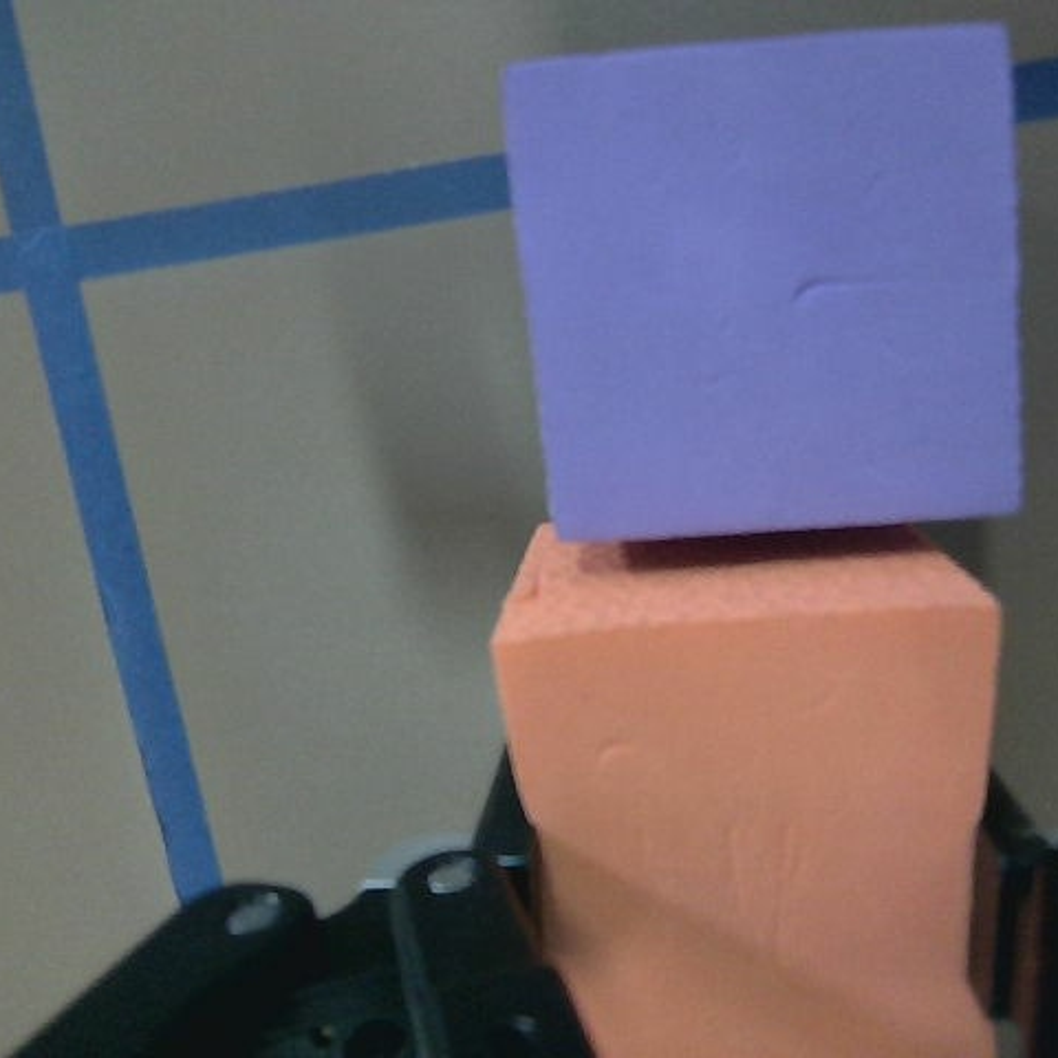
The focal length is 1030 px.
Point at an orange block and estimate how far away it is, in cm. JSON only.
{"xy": [748, 717], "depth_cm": 11.6}
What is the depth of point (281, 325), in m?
0.188
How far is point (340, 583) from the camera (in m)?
0.197
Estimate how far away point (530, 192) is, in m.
0.125
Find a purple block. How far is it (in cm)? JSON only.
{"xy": [768, 225], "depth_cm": 12.5}
